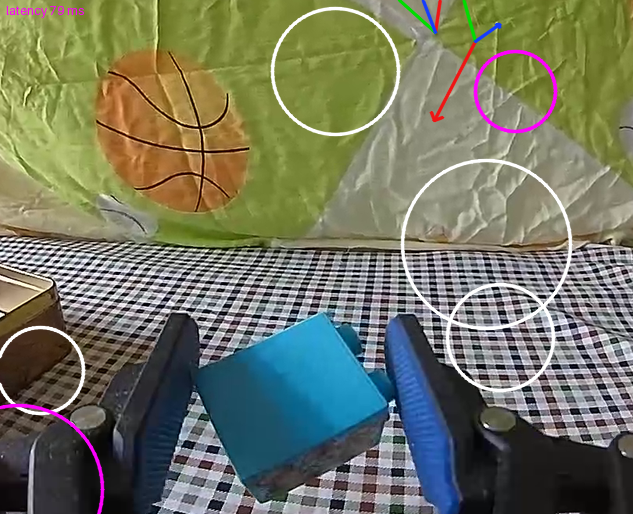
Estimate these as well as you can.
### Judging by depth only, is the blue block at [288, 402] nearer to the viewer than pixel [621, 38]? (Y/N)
Y

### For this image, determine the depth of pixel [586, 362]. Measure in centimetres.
29.2

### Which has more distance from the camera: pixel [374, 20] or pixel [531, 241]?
pixel [531, 241]

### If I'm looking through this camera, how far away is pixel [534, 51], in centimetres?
38.8

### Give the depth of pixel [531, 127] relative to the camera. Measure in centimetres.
41.4

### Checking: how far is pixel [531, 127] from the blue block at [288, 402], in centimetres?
40.6

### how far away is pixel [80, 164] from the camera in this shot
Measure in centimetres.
43.9

